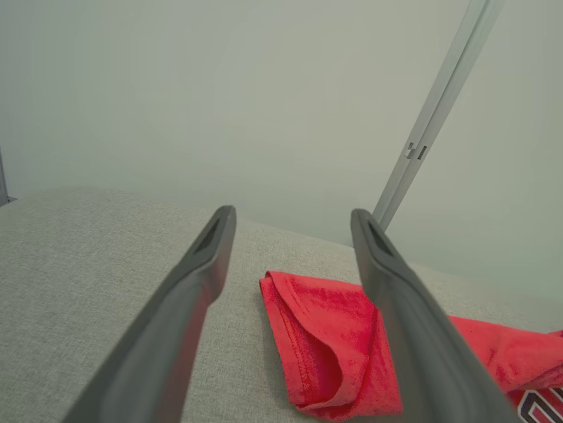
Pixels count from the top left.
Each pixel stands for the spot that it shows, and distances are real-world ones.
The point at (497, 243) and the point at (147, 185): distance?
Approximately 0.936 m.
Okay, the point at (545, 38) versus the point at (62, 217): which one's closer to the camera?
The point at (62, 217).
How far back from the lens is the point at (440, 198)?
Approximately 0.712 m.
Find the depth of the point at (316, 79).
Approximately 0.572 m.
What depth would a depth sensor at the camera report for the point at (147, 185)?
Approximately 0.690 m.
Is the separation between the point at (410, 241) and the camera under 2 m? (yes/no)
Yes.
